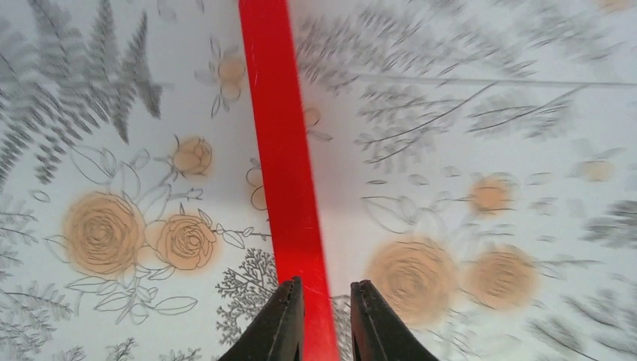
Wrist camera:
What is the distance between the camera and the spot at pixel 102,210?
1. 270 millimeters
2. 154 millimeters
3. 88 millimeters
2
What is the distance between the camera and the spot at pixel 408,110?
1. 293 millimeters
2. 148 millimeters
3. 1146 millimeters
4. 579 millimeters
2
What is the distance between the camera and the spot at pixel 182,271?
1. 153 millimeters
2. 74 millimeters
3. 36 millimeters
1
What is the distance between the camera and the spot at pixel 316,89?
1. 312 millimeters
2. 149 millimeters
2
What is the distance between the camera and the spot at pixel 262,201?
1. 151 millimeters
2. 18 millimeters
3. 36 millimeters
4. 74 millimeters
1
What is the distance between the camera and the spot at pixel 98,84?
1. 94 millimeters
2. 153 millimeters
2
